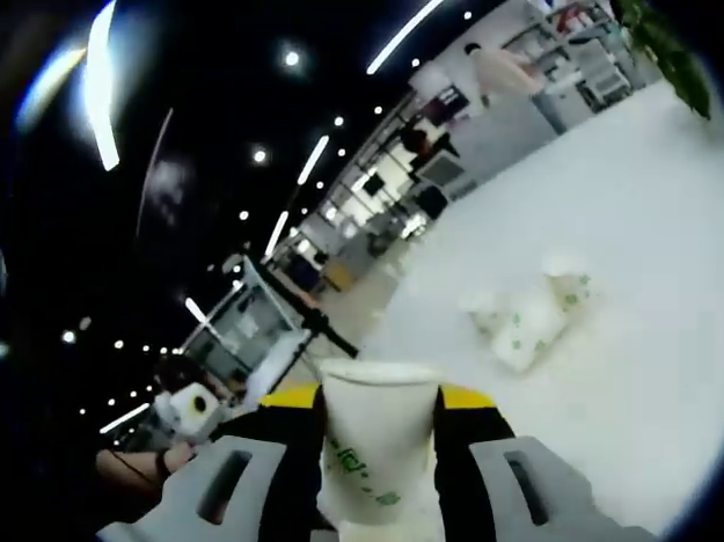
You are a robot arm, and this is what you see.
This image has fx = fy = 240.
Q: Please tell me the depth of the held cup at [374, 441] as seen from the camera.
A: 0.08 m.
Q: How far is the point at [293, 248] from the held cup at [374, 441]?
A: 5.47 m.
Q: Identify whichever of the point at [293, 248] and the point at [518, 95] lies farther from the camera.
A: The point at [293, 248].
